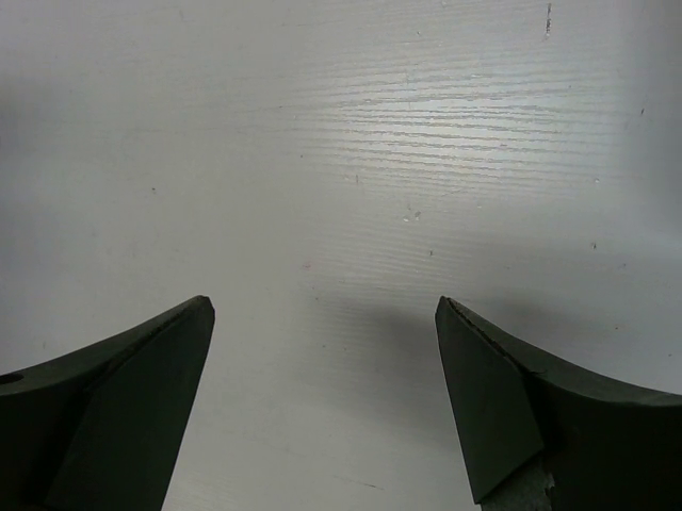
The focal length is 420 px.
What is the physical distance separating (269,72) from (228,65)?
1.17 inches

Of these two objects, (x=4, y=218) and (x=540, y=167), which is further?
(x=4, y=218)

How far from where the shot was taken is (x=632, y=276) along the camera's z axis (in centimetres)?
20.4

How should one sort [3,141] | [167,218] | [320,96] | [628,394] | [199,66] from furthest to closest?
[3,141] > [167,218] > [199,66] > [320,96] > [628,394]

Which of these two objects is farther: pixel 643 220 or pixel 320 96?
pixel 320 96

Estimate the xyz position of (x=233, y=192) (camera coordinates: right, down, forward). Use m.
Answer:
(-0.070, -0.046, 0.274)

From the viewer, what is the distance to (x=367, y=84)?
235mm

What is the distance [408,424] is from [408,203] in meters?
0.134

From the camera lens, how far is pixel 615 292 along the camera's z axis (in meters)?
0.208

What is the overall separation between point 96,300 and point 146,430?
274mm

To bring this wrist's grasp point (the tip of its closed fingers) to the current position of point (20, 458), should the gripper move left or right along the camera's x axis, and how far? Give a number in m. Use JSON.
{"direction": "left", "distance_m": 0.042}

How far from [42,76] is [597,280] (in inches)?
15.90

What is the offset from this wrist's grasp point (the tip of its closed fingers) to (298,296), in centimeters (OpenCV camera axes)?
(-2.1, 0.6, 11.9)

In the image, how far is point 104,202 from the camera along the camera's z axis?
1.027 feet

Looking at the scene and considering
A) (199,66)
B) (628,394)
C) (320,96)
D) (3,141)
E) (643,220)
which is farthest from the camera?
(3,141)

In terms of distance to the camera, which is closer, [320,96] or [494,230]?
[494,230]

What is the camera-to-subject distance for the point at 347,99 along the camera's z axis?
9.42 inches

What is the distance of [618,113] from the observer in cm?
19.7

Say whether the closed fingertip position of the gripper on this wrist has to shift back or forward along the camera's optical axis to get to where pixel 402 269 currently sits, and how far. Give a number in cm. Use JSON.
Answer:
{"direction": "forward", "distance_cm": 9.4}

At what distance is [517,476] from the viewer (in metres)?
0.083

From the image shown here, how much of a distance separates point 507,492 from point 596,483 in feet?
0.103

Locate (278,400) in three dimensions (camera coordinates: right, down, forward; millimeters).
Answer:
(-43, 95, 286)

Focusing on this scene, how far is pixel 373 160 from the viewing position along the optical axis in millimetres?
239

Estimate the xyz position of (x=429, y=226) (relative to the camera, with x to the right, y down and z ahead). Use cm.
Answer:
(5.0, -2.0, 23.4)

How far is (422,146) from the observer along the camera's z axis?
229 mm

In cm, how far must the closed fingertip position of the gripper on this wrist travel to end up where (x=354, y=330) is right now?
11.4

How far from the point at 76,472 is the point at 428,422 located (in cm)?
21.2
